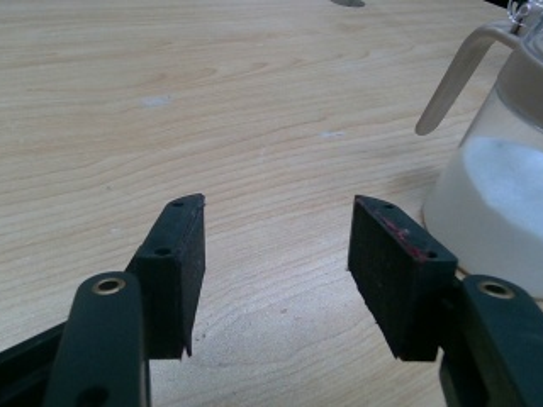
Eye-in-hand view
### Looking at this photo, what's the depth of the jar at (528, 178)?
6.0 inches

### Give an estimate of the distance between the spot at (16, 160) and the jar at (528, 178).
9.7 inches

### Could you figure out which of the spot at (291, 273) and the spot at (16, 160) is farther away?
The spot at (16, 160)

### Find the distance between the spot at (291, 273) and the spot at (143, 85).
7.4 inches

### How far away from the viewer does the spot at (143, 85) sit?
10.6 inches

### Does the spot at (175, 292) appear closer to the camera than the spot at (158, 104) in this picture? Yes or no?
Yes

### Distance from camera to the spot at (104, 312): does it exceed 1.1 inches? Yes or no?
Yes

